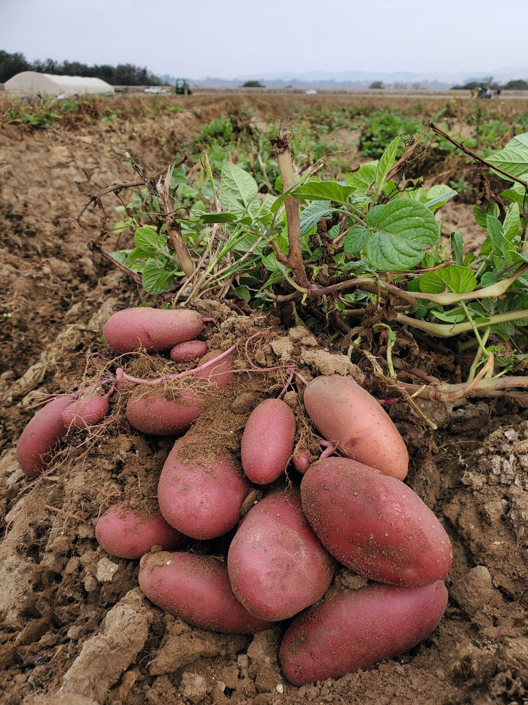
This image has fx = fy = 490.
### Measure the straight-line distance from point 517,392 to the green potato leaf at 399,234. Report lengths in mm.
A string stretched from point 517,392 to the green potato leaf at 399,234 would measure 199 mm.

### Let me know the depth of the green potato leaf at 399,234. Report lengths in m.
The distance from the camera to the green potato leaf at 399,234 is 0.419 m.

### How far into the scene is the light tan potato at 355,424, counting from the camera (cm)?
The distance from the camera to the light tan potato at 355,424 is 40.6 cm.

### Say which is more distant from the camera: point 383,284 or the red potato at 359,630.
Given point 383,284 and the red potato at 359,630, the farther one from the lens is point 383,284.

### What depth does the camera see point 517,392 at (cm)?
Point 517,392 has a depth from the camera of 47.3 cm.

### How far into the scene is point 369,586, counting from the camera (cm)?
From the viewpoint of this photo, point 369,586 is 37.1 cm away.

